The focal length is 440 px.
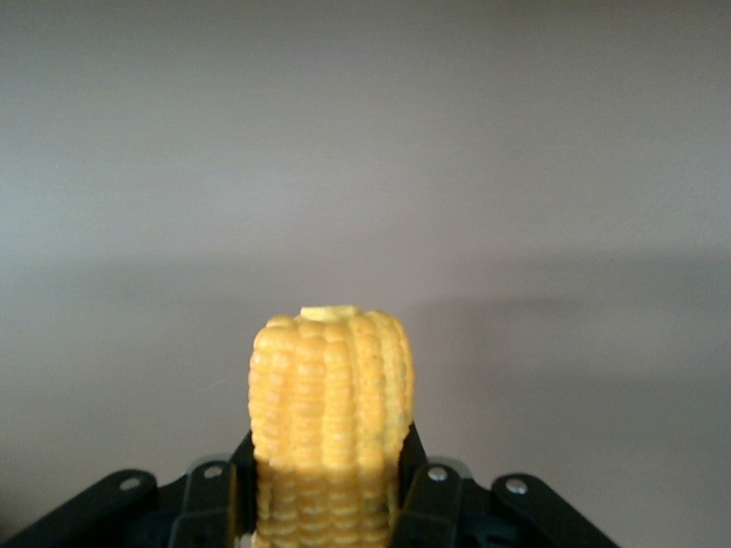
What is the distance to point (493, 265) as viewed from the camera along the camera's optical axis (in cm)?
25.5

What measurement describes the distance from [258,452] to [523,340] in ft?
0.584

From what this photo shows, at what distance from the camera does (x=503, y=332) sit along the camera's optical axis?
0.258m

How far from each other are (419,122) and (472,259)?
3.35 inches

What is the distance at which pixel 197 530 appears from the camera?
3.48 inches

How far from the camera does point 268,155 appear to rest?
27.7 cm

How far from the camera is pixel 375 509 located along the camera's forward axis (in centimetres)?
11.5

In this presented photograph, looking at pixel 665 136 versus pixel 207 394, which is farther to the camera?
pixel 207 394

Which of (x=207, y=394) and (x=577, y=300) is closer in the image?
(x=577, y=300)

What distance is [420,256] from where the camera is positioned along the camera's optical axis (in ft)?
0.866

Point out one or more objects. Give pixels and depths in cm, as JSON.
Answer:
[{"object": "corn", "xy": [332, 388], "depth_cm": 11.4}]

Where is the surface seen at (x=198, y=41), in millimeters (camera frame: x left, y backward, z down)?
(108, -279, -149)

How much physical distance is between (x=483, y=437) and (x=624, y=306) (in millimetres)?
111

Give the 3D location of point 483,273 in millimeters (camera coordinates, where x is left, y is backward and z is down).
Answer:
(-67, -256, -1)

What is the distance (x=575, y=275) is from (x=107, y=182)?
0.309 meters

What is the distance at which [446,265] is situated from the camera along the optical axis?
0.856 ft

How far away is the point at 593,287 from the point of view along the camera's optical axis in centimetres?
24.4

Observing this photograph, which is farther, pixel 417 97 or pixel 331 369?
pixel 417 97
